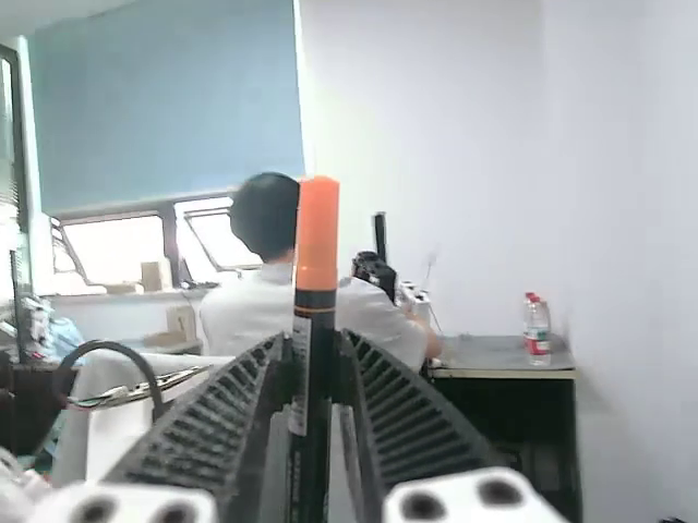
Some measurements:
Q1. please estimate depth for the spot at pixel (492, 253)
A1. 65.0 in

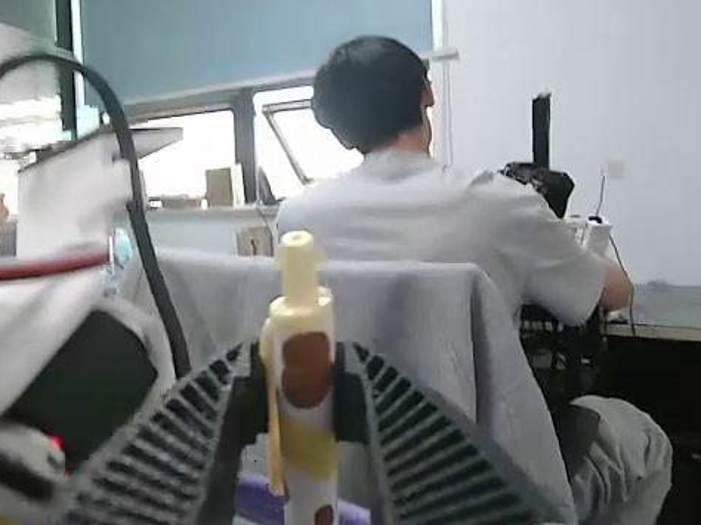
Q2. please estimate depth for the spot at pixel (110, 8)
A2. 116.6 in

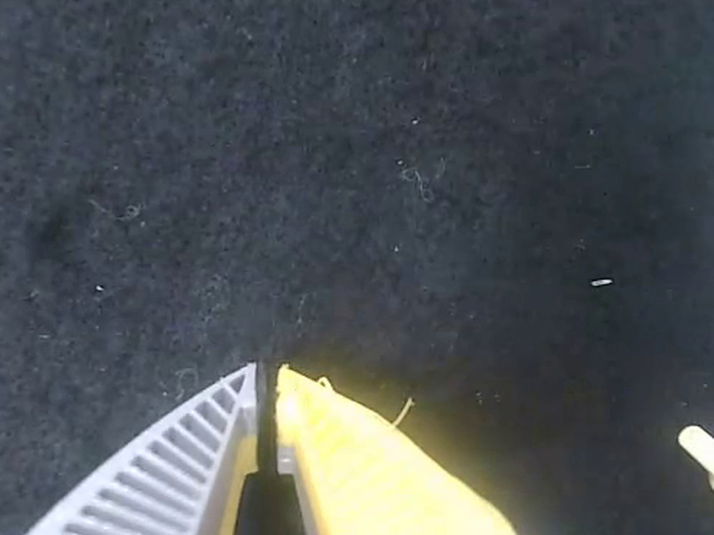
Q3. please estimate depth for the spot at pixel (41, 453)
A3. 5.1 in

